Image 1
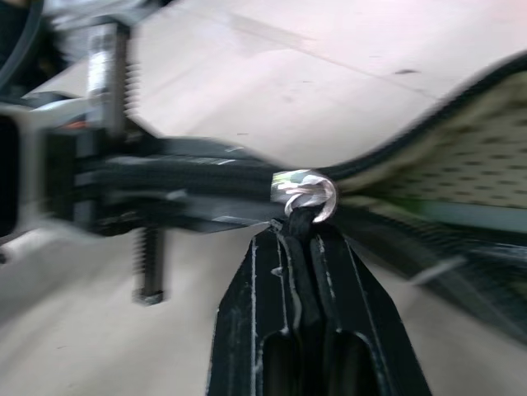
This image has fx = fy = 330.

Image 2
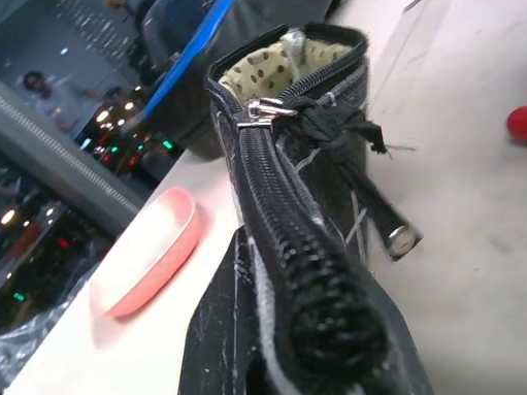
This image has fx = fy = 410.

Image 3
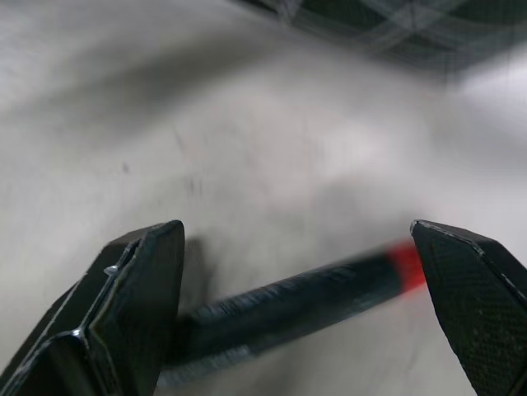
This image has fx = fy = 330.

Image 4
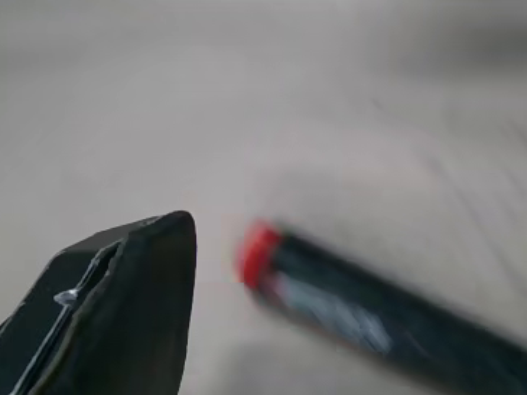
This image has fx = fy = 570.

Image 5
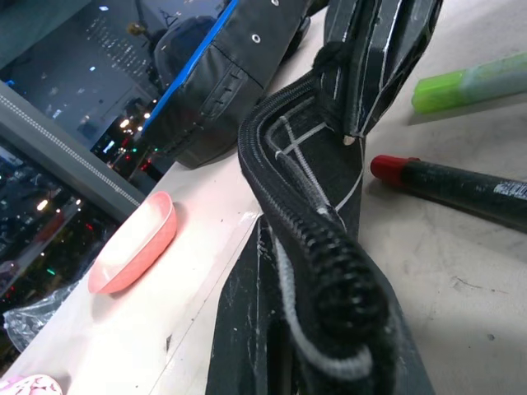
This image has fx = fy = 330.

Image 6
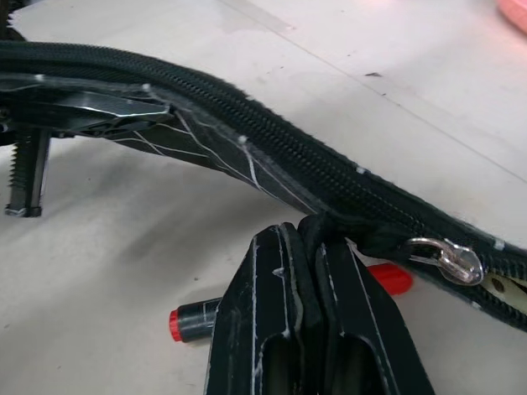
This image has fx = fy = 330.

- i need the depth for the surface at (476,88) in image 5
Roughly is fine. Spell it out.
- Two hundred one millimetres
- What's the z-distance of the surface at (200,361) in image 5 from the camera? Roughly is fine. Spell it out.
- Two hundred eighteen millimetres
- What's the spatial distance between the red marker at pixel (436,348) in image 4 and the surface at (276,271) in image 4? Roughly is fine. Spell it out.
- Thirty-nine millimetres
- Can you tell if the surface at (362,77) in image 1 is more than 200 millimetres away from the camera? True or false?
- True
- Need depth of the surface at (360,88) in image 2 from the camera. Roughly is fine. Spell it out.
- One hundred forty-seven millimetres
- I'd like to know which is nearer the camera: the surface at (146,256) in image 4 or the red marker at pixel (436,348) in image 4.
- The surface at (146,256) in image 4
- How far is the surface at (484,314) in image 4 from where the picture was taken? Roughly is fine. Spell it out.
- One hundred thirty-five millimetres
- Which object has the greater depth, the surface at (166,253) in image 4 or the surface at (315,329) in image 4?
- The surface at (315,329) in image 4
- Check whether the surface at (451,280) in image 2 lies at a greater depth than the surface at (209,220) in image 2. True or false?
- False
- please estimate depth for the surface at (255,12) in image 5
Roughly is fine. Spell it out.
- Four hundred seventy millimetres
